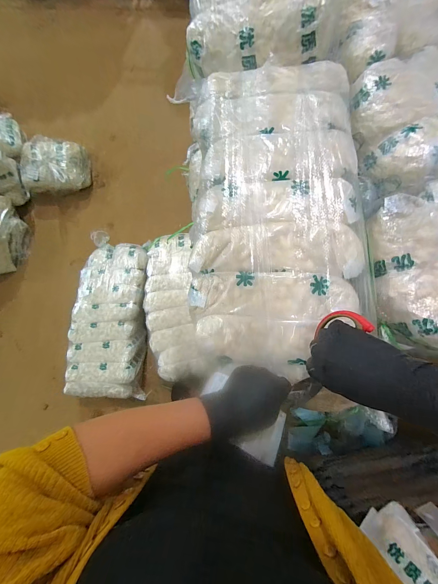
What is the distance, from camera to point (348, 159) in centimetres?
39.5

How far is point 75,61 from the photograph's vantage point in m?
1.410

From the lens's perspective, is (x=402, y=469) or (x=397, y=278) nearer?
(x=397, y=278)

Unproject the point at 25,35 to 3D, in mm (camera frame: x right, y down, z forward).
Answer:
(-1052, -1392, 1306)

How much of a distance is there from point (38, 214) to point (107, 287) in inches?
24.42

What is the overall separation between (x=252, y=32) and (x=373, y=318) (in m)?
0.554

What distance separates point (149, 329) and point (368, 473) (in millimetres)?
986

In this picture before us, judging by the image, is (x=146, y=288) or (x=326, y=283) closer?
(x=326, y=283)

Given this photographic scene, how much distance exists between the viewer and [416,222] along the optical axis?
0.397 metres

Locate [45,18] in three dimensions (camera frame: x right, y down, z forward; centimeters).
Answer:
(-98.5, -155.3, 136.7)

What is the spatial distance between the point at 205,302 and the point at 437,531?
80.8cm

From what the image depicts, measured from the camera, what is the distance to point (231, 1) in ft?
1.442

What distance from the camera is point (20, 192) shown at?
45.89 inches

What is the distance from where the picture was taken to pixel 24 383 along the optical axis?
1.223 m

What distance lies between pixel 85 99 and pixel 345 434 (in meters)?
2.219

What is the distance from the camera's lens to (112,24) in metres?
1.473

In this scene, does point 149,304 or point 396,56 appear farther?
point 149,304

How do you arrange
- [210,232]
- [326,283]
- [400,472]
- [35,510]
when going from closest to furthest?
1. [35,510]
2. [326,283]
3. [210,232]
4. [400,472]

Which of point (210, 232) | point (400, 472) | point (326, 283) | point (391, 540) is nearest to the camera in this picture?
point (326, 283)

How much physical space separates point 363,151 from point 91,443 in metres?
0.635

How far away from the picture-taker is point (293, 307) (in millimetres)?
363

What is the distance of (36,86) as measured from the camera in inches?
52.89

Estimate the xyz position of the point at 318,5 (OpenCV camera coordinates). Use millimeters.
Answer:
(175, -502, 422)
